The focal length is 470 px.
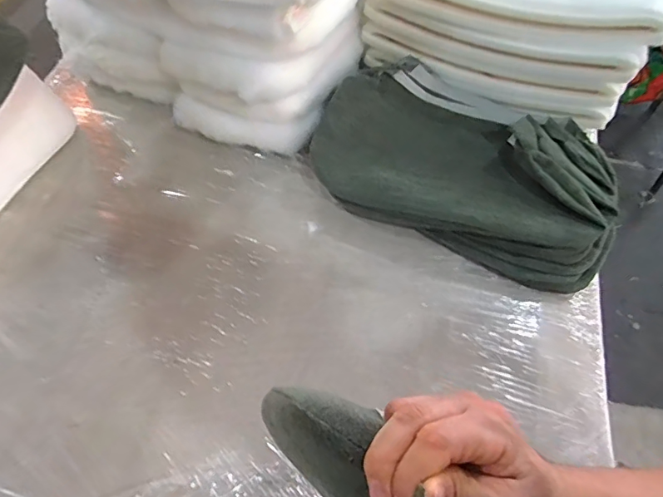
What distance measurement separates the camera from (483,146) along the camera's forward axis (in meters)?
0.771

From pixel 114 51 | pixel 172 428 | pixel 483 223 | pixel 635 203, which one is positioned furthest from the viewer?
pixel 635 203

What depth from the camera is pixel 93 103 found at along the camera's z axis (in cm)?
88.9

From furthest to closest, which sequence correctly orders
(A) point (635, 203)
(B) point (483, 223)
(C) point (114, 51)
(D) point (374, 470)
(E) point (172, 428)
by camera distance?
(A) point (635, 203) → (C) point (114, 51) → (B) point (483, 223) → (E) point (172, 428) → (D) point (374, 470)

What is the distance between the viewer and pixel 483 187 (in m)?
0.716

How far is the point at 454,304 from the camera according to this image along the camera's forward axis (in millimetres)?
662

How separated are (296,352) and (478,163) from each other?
0.417 metres

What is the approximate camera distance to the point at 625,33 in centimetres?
66.8

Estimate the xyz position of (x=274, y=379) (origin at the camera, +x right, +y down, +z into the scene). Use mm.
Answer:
(-71, 170, 622)

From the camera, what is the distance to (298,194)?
77.1 cm

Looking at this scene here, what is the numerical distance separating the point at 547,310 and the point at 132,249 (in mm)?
614

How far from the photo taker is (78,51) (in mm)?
799

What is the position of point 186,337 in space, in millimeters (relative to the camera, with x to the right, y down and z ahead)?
(-192, 119, 658)

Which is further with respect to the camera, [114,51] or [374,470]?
[114,51]

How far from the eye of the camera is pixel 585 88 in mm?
755

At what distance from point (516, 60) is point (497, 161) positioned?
0.587 feet

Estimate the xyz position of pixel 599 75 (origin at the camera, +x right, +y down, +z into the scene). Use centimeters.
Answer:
(44.0, -28.5, 72.7)

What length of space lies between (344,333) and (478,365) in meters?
0.187

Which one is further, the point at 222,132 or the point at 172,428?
the point at 222,132

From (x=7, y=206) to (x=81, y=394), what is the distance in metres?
0.343

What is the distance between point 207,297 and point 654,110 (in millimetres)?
1929

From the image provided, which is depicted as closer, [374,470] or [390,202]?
[374,470]

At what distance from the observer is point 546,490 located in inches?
10.73
